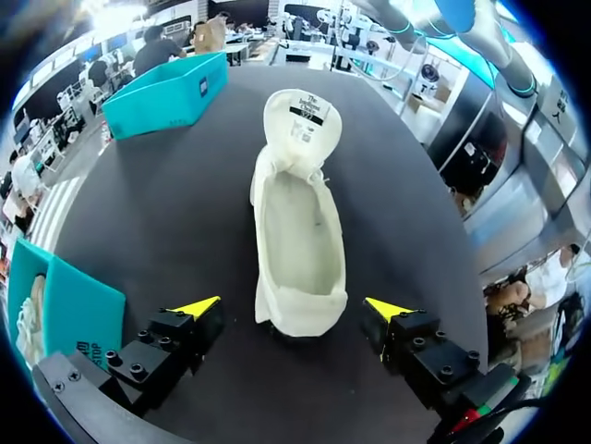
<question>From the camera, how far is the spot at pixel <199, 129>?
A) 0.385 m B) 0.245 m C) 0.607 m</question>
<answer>A) 0.385 m</answer>
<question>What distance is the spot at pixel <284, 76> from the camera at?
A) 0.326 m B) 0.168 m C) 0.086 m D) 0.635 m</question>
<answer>D) 0.635 m</answer>
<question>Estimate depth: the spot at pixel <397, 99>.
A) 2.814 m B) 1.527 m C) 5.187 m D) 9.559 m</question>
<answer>A) 2.814 m</answer>
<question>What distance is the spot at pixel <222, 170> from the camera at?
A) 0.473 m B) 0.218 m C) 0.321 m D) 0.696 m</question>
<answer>C) 0.321 m</answer>
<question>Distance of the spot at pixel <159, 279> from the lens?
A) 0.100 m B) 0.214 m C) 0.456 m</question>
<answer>B) 0.214 m</answer>
